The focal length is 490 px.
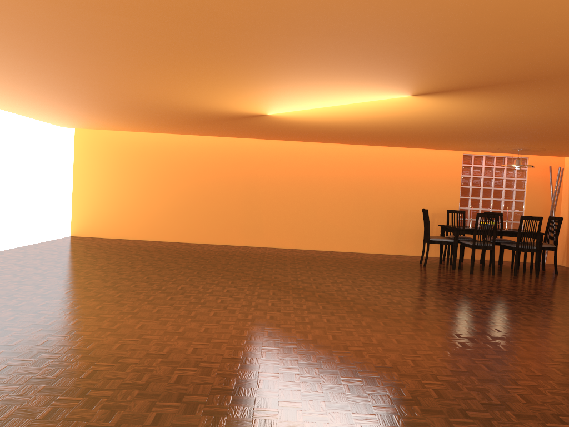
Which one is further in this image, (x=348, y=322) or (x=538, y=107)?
(x=538, y=107)

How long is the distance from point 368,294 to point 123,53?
3020mm

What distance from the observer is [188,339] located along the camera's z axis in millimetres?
3002

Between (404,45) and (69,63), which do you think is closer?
(404,45)

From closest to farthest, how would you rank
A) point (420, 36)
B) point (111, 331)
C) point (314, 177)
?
point (420, 36)
point (111, 331)
point (314, 177)

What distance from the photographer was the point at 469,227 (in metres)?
6.91

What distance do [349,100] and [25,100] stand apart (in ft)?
11.1

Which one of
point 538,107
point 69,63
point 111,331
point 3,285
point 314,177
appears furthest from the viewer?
point 314,177

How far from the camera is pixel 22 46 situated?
2.98 m

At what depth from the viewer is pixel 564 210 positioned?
7.96 metres

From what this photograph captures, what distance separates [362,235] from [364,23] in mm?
6047

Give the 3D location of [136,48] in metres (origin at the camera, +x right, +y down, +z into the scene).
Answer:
(-0.85, -0.96, 2.85)

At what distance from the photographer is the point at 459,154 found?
803 centimetres

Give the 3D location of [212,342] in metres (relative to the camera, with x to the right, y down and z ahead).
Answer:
(-0.44, 0.78, 2.99)

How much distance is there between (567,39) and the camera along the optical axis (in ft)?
7.49

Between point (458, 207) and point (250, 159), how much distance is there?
3489mm

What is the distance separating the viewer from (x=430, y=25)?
220 centimetres

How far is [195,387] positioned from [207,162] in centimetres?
600

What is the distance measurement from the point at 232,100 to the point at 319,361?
252cm

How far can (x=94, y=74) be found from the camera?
12.0 feet

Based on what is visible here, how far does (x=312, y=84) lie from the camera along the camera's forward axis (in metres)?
3.53

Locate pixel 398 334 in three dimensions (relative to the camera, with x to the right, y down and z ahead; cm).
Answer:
(78, 83, 339)

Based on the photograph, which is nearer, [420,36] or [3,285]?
[420,36]
